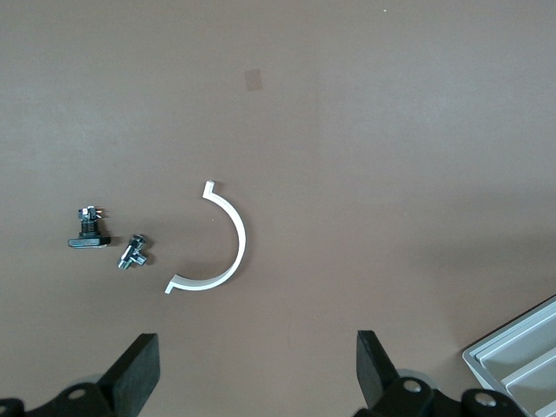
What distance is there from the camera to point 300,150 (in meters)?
0.525

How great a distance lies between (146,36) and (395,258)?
0.519m

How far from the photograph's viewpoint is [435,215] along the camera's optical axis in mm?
539

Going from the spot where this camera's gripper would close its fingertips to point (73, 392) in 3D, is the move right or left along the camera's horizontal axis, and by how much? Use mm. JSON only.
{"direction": "left", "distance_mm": 54}

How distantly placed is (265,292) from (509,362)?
409 mm

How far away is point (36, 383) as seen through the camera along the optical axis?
0.592 meters

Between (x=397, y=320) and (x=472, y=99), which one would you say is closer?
(x=472, y=99)

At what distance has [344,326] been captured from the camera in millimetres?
570

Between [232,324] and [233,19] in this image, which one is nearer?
[233,19]

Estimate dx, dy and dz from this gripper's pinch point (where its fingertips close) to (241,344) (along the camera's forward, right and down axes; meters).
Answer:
(0.413, -0.056, 0.165)

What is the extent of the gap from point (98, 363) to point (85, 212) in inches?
10.65

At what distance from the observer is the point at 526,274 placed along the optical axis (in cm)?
55.2

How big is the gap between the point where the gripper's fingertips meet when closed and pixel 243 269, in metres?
0.396

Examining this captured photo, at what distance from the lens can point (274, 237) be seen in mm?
547

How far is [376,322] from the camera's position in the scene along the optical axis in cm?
56.8

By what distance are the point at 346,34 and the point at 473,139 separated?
0.254 m

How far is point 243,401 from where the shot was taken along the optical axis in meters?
0.594

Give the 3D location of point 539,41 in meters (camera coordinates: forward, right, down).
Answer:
(0.496, 0.382, -0.253)

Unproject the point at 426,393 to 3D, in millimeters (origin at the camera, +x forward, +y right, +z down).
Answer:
(100, 44, 55)

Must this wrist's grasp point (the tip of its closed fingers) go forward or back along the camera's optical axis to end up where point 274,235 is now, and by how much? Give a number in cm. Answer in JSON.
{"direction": "forward", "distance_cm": 38.2}

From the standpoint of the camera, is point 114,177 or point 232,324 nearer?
point 114,177

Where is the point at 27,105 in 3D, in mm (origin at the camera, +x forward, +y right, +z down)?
(518, -394, -166)

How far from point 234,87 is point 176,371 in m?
0.488

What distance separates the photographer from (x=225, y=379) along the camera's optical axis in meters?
0.588

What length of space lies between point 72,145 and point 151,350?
1.637ft
